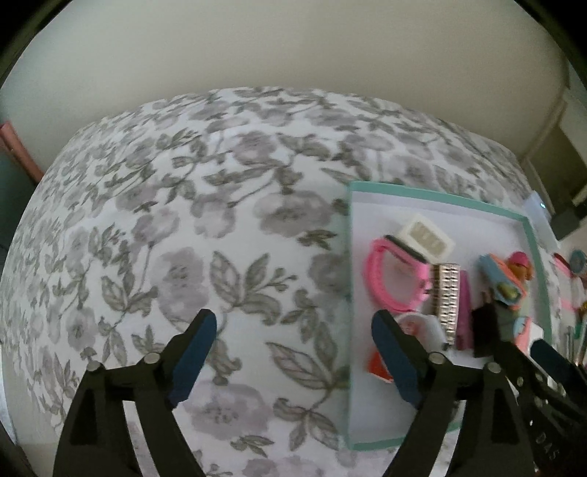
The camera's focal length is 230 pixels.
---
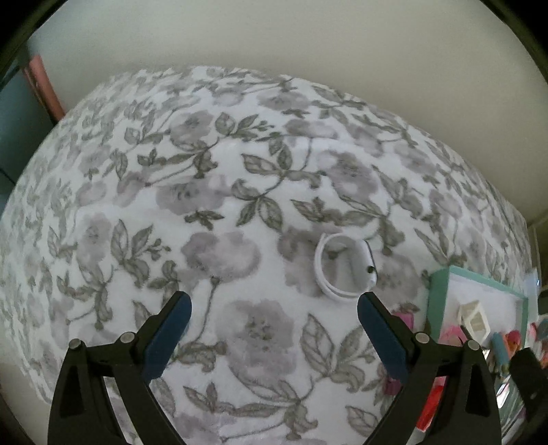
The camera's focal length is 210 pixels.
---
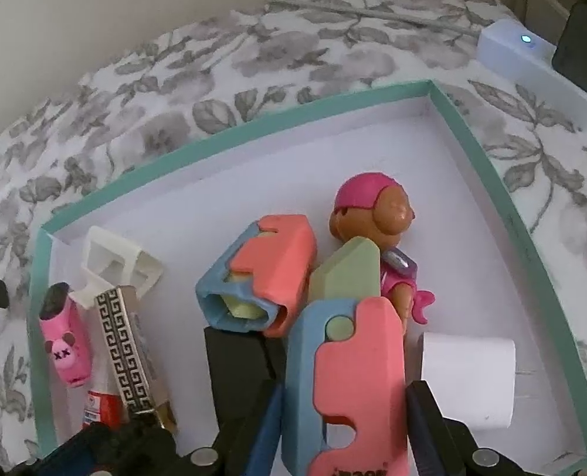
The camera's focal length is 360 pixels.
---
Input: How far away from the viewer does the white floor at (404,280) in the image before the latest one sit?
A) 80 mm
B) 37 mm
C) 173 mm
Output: C)
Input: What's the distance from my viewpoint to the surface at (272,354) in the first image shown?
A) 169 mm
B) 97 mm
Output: A)
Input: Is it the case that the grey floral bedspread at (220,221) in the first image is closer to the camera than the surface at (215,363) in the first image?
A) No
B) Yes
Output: A)
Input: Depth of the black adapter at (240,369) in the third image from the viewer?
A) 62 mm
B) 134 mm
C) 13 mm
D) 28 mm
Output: B)
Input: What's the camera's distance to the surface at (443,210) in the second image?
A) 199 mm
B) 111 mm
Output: A)
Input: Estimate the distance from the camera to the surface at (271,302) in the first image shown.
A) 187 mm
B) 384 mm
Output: A)
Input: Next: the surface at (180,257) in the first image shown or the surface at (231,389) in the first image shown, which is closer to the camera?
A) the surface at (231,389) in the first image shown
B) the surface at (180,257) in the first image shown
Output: A)
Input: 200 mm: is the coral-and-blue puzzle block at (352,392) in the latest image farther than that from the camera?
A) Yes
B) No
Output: B)
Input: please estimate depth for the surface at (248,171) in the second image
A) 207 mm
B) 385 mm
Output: A)
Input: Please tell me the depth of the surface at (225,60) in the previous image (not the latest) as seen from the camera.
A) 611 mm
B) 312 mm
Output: B)
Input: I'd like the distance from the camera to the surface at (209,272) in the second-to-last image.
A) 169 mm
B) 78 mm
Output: A)
